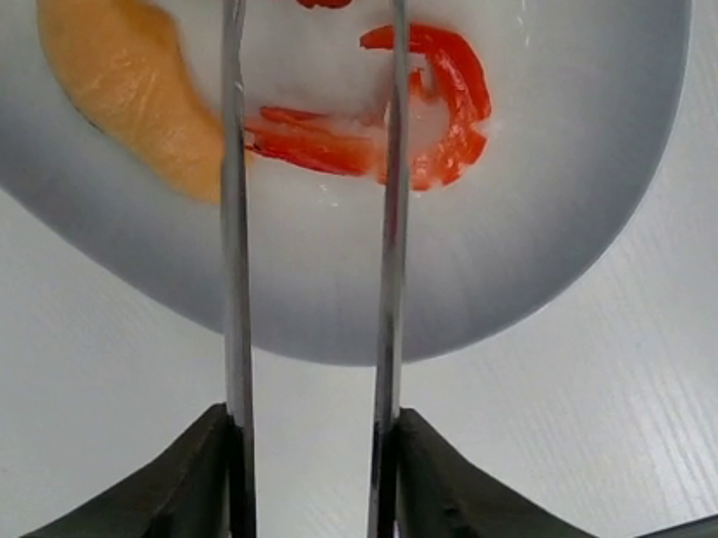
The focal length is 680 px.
<question>Determine if the plate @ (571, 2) is positioned left of the end effector.</question>
<answer>No.</answer>
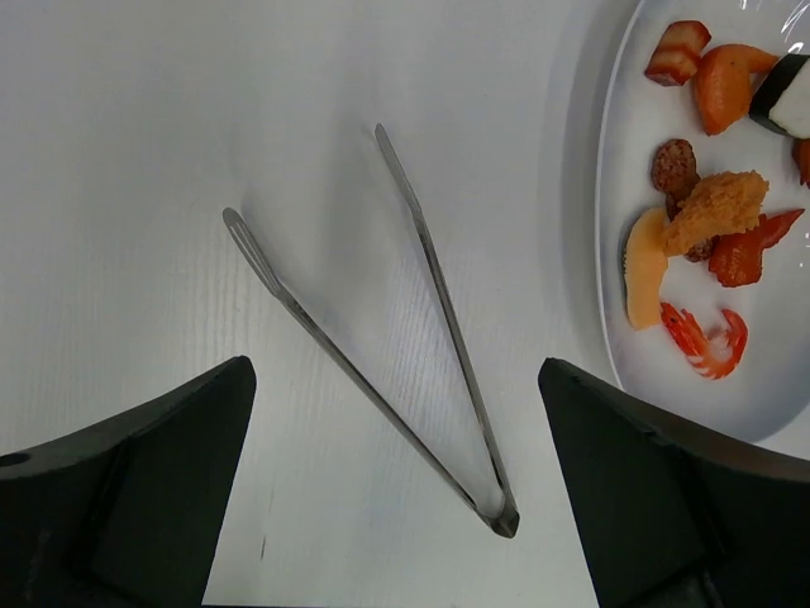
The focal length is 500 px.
<question>Determine if the white oval plate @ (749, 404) is positioned left of the end effector.</question>
<answer>No.</answer>
